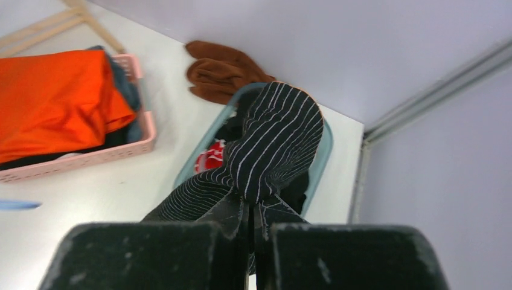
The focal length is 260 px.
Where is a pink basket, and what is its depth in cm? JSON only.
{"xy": [36, 170], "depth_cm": 45.8}
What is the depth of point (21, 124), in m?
0.443
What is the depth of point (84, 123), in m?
0.463
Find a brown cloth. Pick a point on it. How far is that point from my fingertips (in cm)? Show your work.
Where the fingertips would meet: at (251, 175), depth ~ 15.0 cm
Brown cloth: at (224, 69), depth ~ 63.3 cm
Forward = object depth - fingertip depth = 63.3 - 15.0 = 48.3 cm
Right of the fingertips ~ -7.1 cm
Down from the fingertips ~ -20.2 cm
Straight-line distance = sqrt(forward**2 + right**2 + down**2) = sqrt(48.3**2 + (-7.1)**2 + (-20.2)**2) = 52.8 cm
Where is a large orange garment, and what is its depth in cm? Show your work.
Location: (64, 107)
Edges: (58, 53), (69, 151)
Apparent size = sqrt((69 - 58)**2 + (151 - 53)**2) = 99 px
Actual size ~ 18.4 cm
Distance = focal length * actual size / apparent size = 260 * 18.4 / 99 = 48.3 cm
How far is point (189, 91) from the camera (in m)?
0.649
